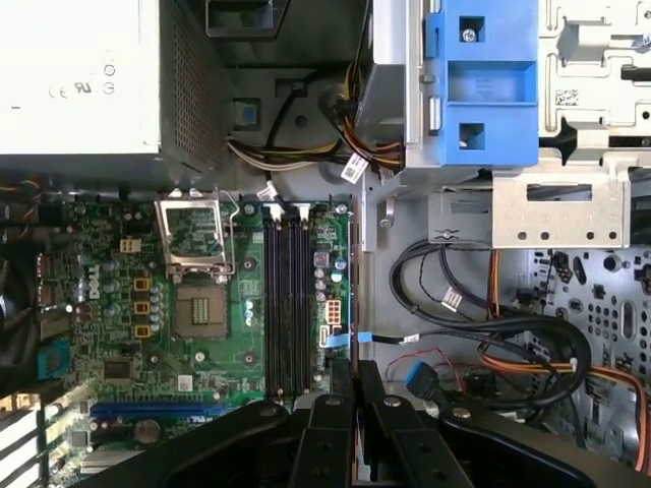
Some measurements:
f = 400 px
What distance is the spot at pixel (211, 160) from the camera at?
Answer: roughly 10.0 in
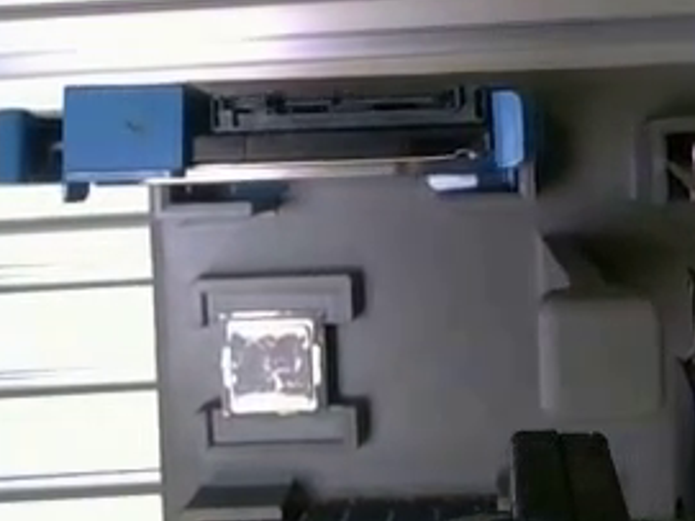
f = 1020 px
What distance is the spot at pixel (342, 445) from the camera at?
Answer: roughly 14.9 in
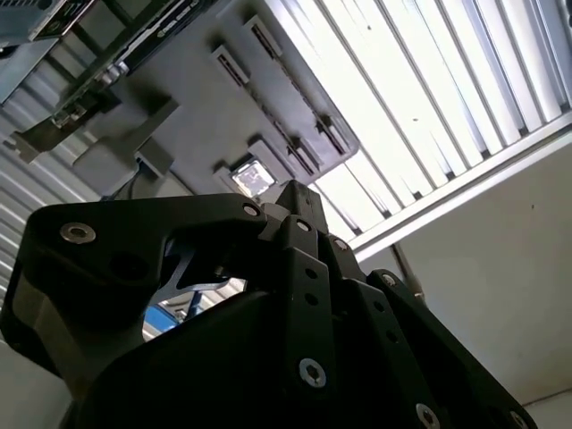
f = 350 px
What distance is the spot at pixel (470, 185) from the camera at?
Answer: roughly 15.4 in
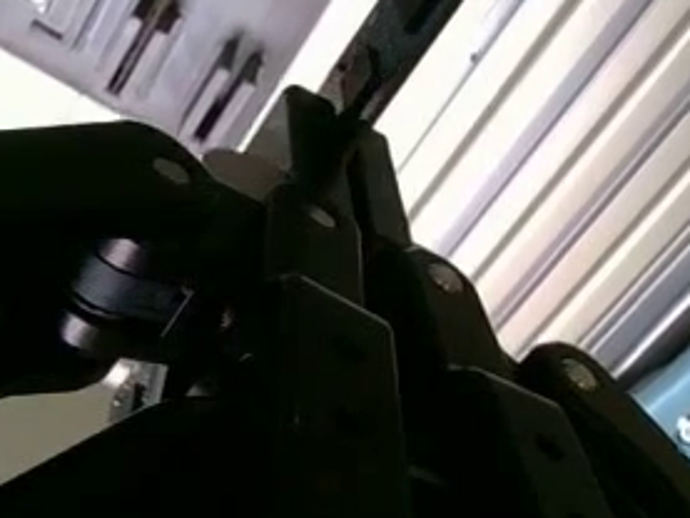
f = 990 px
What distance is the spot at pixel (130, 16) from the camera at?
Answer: roughly 13.9 in
